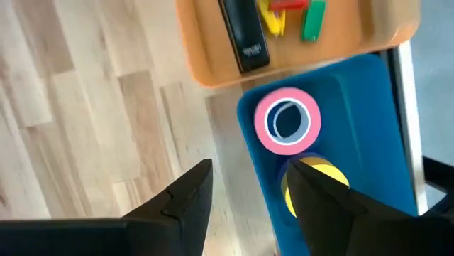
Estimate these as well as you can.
Q1. Quick one: is the pink tape roll near (289, 146) under 10 cm wide? Write 1 for yes and 0 for no.
A1. 1

Q2. Is it the pink tape roll near (289, 146) or the blue bin near (358, 142) that's farther from the camera?
A2. That would be the blue bin.

Q3. How far apart, point to point, are the blue bin near (358, 142) and the pink tape roll near (289, 146)? Use centimeters.
A3. About 10.1 cm apart.

